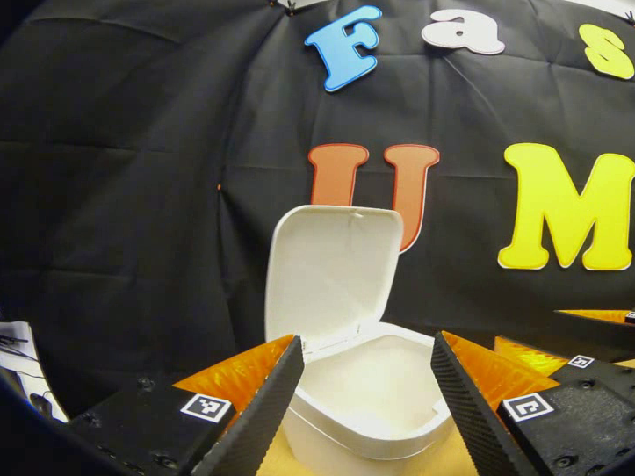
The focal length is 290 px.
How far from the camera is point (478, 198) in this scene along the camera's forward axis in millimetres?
483

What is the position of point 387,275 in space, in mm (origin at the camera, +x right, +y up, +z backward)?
(93, -58, -367)

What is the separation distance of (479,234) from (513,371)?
0.475 metres

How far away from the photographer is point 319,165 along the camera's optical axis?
62.1 centimetres

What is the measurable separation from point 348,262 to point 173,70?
0.732 m

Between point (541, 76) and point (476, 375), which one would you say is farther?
point (541, 76)

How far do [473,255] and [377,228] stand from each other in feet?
0.993

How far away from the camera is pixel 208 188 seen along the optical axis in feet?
2.306

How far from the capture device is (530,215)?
428mm

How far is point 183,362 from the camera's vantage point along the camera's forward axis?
2.160 feet

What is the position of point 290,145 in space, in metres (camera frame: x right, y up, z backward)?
(-0.074, 0.253, -0.651)

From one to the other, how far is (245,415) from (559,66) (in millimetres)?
846

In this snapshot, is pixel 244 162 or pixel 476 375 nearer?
pixel 476 375

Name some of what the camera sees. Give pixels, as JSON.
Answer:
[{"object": "garbage bin", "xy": [366, 427]}]

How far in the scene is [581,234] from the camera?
37.5cm

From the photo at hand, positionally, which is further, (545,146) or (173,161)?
(173,161)

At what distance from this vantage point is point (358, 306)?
1.146 ft

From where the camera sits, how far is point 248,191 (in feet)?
2.263
